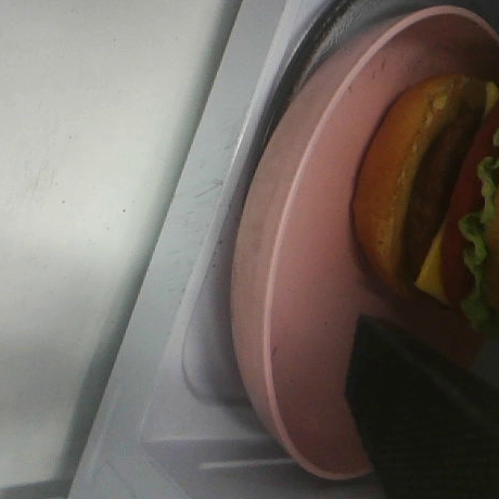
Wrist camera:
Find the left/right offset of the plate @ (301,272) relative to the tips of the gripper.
Right 0.062 m
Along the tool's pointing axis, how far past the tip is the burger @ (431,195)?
Approx. 0.109 m
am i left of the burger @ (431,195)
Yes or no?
Yes
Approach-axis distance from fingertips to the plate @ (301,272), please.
Approx. 0.119 m
